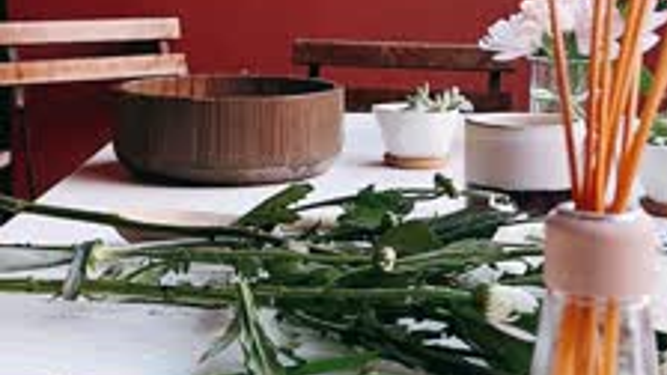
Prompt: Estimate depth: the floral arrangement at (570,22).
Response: That's 121.8 cm.

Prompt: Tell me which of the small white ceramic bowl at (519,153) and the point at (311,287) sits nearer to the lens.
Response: The point at (311,287), I think.

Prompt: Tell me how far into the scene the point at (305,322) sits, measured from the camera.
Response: I'd say 86.7 cm.

